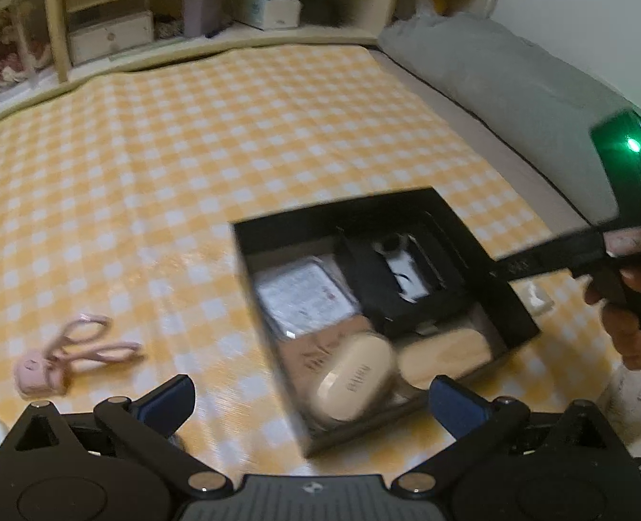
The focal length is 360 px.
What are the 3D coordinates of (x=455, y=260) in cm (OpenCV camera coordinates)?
(12.6, -0.2, 31.5)

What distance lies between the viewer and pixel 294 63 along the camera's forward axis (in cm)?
58.4

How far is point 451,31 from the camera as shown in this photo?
2.013 feet

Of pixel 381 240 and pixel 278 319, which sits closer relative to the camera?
pixel 278 319

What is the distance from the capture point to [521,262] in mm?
194

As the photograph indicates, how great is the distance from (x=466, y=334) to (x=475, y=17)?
85.9 cm

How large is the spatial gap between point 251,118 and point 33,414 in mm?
466

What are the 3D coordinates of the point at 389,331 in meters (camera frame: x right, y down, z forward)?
(0.055, 0.057, 0.278)

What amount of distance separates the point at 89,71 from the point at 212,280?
520 mm

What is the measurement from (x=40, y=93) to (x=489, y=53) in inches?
33.15

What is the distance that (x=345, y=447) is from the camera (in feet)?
0.76

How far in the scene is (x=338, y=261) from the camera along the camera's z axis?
1.079 feet

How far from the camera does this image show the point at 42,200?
323 mm

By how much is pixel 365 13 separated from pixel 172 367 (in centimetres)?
87.8

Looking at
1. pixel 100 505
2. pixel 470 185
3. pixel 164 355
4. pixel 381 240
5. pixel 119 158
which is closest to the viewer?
pixel 100 505

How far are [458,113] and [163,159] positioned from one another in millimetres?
526

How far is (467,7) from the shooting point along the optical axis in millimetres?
791

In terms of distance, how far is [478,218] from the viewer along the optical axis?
0.42 metres

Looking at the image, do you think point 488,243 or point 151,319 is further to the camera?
point 488,243

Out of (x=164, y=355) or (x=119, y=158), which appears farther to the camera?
(x=119, y=158)

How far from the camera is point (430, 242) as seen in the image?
32.9 cm

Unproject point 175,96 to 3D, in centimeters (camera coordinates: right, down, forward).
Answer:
(-22.0, -26.0, 47.6)

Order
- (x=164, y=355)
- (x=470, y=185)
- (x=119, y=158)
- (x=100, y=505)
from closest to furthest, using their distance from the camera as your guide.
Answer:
(x=100, y=505) → (x=164, y=355) → (x=119, y=158) → (x=470, y=185)
